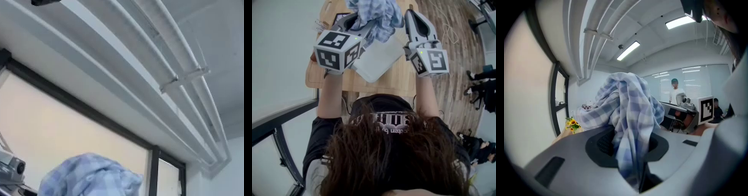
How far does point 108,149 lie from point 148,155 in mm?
586

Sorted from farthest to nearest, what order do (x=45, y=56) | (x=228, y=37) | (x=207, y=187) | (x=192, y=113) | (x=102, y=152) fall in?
1. (x=207, y=187)
2. (x=228, y=37)
3. (x=192, y=113)
4. (x=102, y=152)
5. (x=45, y=56)

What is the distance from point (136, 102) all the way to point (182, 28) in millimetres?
1463

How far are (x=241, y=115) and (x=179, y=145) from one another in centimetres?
238.2

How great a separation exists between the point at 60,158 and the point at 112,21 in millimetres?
933

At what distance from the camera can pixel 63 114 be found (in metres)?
0.989

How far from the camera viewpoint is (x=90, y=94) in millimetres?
982

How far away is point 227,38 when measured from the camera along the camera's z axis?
1.608 metres

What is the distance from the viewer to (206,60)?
1.964 metres

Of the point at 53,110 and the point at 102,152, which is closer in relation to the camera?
the point at 53,110

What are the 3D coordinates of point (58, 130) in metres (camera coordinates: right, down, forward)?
(-0.473, 0.216, 0.910)

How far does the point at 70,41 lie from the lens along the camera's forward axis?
0.864m

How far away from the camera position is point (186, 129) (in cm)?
141.6

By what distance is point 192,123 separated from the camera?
1.287m

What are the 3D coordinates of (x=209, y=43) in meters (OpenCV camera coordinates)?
(1.314, -0.945, 1.773)

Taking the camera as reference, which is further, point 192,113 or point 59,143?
point 192,113

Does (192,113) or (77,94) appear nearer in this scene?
(77,94)

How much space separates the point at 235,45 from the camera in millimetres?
1612

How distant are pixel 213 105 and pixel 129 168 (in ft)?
3.464

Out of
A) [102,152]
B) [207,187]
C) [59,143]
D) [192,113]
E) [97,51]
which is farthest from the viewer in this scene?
[207,187]

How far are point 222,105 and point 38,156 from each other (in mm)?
3381

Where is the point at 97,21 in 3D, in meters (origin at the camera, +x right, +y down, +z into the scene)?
(-0.181, -0.526, 0.893)

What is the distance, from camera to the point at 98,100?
1.007 metres
